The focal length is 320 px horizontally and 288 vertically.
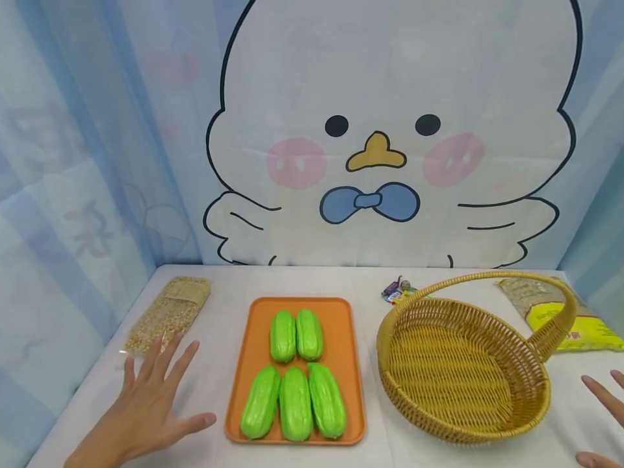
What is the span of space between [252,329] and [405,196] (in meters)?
0.44

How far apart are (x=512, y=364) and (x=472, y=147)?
431 millimetres

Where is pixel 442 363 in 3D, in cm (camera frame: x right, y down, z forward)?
(23.7, 26.1, 57.7)

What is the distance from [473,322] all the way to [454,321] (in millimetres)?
32

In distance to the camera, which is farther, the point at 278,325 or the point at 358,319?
the point at 358,319

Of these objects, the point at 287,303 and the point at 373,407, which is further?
the point at 287,303

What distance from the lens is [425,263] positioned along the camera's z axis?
79.4 cm

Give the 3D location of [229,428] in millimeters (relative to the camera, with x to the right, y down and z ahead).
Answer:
(-127, 331, 479)

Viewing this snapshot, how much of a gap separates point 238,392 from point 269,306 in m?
0.20

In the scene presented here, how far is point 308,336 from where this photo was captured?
1.883ft

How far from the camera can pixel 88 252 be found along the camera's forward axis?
0.54 meters

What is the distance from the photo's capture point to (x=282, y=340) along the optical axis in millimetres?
567

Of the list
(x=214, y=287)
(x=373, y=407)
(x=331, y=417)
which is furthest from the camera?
(x=214, y=287)

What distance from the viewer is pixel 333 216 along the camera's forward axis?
2.303 ft

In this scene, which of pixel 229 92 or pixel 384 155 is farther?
pixel 384 155

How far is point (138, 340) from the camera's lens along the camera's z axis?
0.58 metres

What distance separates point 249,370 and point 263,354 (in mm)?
42

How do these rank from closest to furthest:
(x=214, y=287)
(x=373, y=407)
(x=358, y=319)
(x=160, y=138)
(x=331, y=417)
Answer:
(x=331, y=417)
(x=373, y=407)
(x=160, y=138)
(x=358, y=319)
(x=214, y=287)

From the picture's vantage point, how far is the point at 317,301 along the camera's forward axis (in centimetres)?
68.8

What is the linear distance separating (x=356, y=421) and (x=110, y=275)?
20.74 inches

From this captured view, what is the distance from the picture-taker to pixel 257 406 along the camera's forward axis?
1.550 feet

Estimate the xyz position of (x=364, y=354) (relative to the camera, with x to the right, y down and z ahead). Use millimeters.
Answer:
(102, 255, 605)

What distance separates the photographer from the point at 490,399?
1.706 feet
